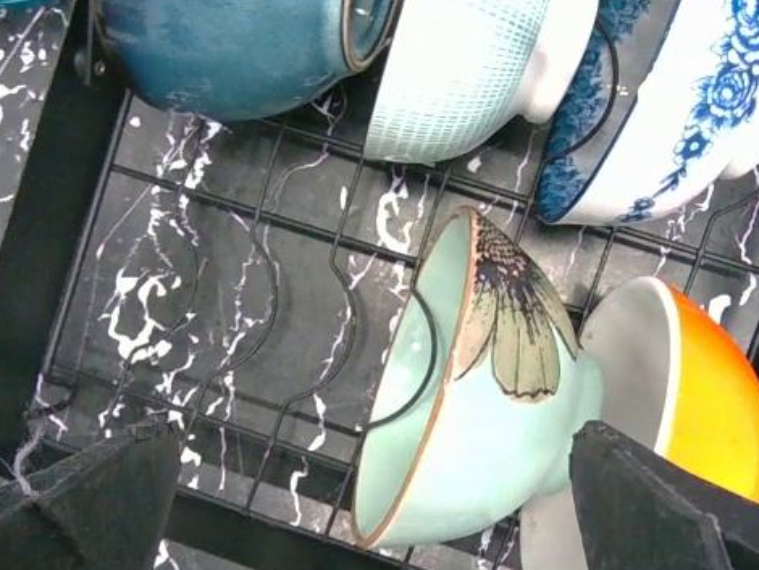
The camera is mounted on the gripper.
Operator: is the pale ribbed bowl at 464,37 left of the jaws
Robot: nope
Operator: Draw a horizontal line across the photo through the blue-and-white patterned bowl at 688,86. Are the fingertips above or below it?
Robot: below
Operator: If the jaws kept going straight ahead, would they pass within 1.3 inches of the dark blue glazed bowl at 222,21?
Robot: nope
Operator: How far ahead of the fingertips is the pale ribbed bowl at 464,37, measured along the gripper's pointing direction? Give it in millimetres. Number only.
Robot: 115
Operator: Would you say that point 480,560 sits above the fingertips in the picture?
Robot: nope
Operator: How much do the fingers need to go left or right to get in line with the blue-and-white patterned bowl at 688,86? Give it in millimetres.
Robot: right by 85
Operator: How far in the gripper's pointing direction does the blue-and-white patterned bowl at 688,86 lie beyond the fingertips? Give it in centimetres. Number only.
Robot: 9.1
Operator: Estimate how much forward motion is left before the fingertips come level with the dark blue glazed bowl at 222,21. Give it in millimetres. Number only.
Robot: 124
